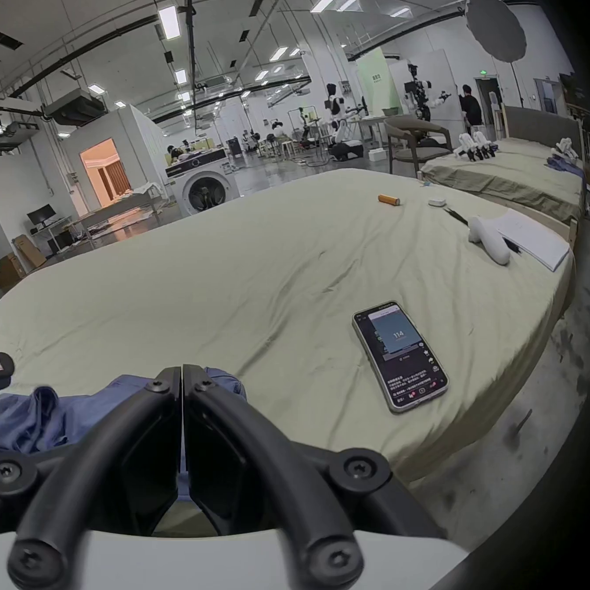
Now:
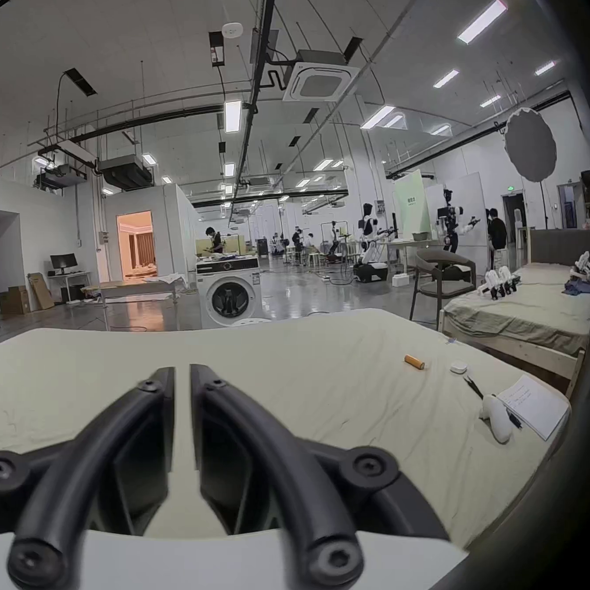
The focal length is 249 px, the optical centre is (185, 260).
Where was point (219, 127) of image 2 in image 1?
[160, 38]
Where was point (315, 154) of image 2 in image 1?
[269, 45]
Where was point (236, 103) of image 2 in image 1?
[171, 8]
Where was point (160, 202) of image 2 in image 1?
[119, 127]
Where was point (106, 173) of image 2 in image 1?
[56, 115]
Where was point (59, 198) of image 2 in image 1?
[18, 156]
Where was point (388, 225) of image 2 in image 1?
[356, 103]
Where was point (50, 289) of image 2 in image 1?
[37, 246]
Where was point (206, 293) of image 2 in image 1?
[182, 194]
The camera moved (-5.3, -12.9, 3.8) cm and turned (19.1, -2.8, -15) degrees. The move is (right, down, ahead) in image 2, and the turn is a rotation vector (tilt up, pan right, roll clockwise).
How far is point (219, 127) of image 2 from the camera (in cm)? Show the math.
In image 1: (160, 38)
Lens distortion: too large to triangulate
Depth by eye: about 795.0 cm
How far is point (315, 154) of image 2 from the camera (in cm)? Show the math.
In image 1: (269, 45)
Lens distortion: too large to triangulate
Depth by eye: about 793.0 cm
